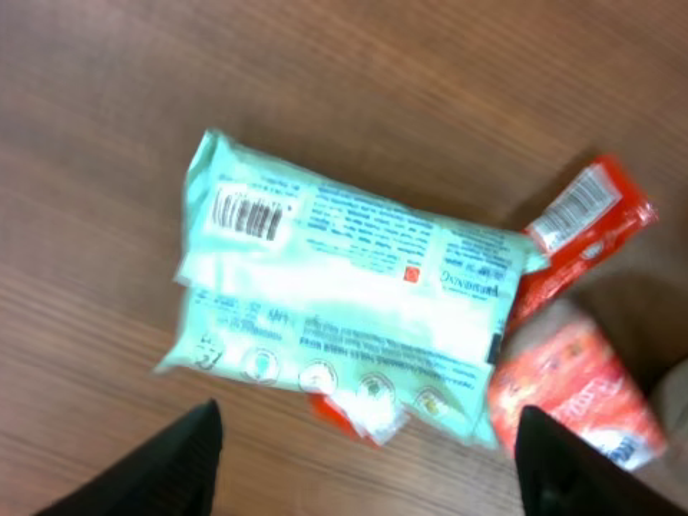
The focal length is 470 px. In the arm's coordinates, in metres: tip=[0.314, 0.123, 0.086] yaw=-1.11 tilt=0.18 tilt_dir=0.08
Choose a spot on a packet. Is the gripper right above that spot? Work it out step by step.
Packet: pixel (343, 287)
Spot straight below the gripper: (356, 313)
Error right in the picture: about -0.004 m
Error up in the picture: about 0.009 m
Picture right, in the arm's axes = (cos(yaw), sin(yaw)) = (cos(-1.11), sin(-1.11)) = (0.445, -0.896)
Picture up, in the arm's axes = (-sin(yaw), cos(yaw)) = (0.896, 0.445)
Move = error right * picture right + error up * picture up = -0.004 * (0.445, -0.896) + 0.009 * (0.896, 0.445) = (0.006, 0.008) m
Target = tip + move = (0.314, 0.123) + (0.006, 0.008) = (0.320, 0.131) m
Distance to move = sqrt(0.006^2 + 0.008^2) = 0.010 m
Lined up (within 0.02 m)? 0.010 < 0.02, so yes
